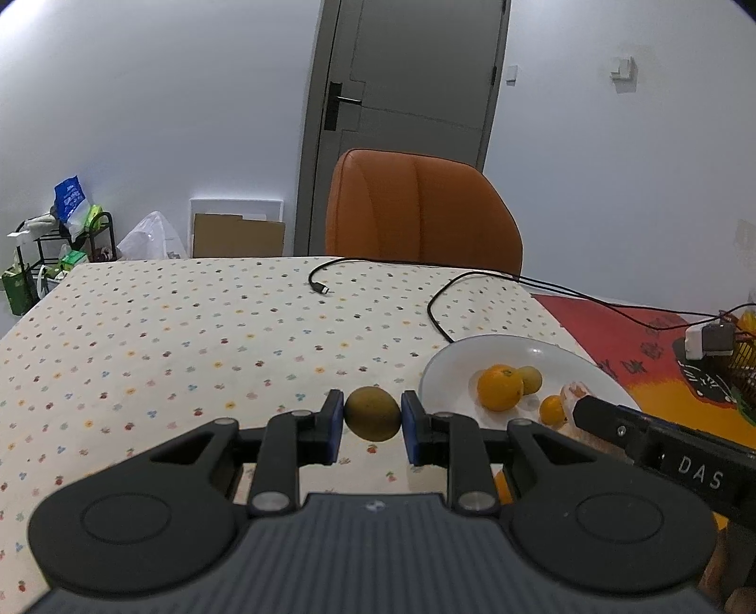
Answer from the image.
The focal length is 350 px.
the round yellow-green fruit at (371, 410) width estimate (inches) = 0.9
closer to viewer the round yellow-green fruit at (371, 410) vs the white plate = round yellow-green fruit
